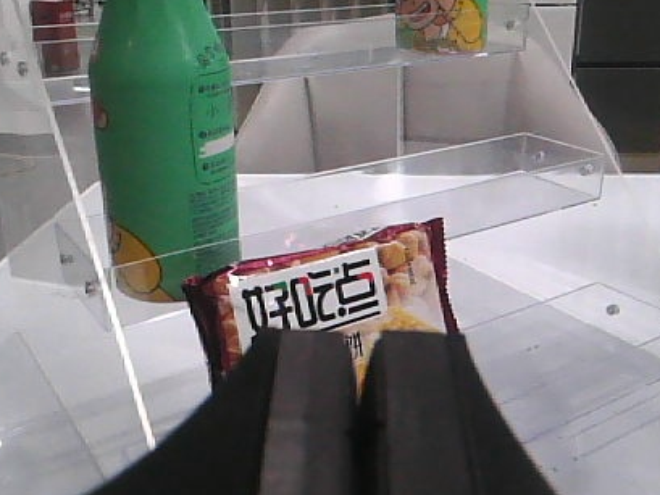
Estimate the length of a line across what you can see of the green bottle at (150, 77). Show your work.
Actual size ≈ 6.3 cm
Endpoints: (91, 82), (231, 71)
Apparent size = √((231 − 91)² + (82 − 71)²) = 140 px
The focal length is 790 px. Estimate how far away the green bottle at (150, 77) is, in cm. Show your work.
Distance = focal length × actual size / apparent size = 790 × 6.3 / 140 = 35.5 cm
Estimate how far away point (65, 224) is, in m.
0.394
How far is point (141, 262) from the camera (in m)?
0.370
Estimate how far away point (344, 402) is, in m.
0.096
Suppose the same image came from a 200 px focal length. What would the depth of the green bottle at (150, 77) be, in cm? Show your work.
Distance = focal length × actual size / apparent size = 200 × 6.3 / 140 = 9.0 cm
